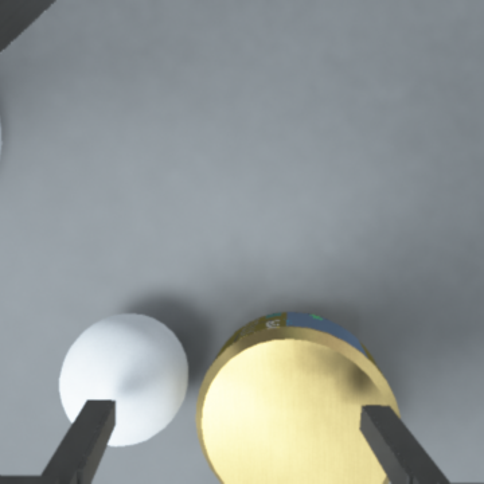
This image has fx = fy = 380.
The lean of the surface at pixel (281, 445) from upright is 90°.
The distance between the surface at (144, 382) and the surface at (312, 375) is 0.067 meters.
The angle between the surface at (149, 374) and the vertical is 41°.
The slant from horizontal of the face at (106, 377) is 23°.
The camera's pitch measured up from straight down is 9°.
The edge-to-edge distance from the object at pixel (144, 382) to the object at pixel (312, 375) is 0.007 meters.
